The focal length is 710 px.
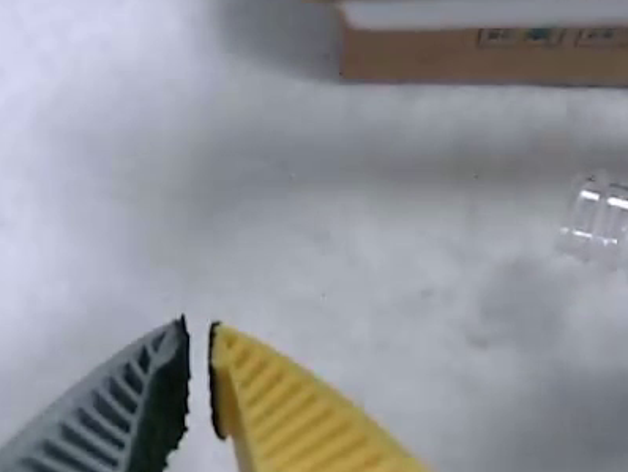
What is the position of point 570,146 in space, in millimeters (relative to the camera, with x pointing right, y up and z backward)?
(66, 23, -191)

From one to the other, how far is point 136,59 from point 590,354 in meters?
0.142

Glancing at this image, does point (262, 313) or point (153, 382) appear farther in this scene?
point (262, 313)

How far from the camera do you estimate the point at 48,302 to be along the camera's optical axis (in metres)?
0.176

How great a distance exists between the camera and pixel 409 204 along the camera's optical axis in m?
0.185

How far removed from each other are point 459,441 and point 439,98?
8.8 cm

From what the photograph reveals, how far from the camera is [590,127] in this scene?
0.633ft

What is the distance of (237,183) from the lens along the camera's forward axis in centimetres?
18.8

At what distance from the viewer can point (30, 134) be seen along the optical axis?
19.3 cm

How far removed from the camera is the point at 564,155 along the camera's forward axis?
190mm

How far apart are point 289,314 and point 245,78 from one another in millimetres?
70

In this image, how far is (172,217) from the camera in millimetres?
184

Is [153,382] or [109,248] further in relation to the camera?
[109,248]

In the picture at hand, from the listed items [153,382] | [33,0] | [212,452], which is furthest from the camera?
[33,0]

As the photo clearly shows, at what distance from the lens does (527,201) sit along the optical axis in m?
0.186

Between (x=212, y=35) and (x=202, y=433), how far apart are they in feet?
0.366

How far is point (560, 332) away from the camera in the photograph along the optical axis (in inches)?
6.85

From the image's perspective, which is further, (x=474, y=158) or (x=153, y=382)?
(x=474, y=158)

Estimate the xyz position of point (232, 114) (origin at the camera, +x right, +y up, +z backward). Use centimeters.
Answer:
(-2.2, 3.4, -19.5)

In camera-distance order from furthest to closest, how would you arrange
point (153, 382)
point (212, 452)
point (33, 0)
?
point (33, 0), point (212, 452), point (153, 382)

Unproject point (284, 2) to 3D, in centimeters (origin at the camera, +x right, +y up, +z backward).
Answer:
(-0.9, 6.9, -20.8)

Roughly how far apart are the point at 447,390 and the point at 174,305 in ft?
0.222

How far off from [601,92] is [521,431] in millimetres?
92
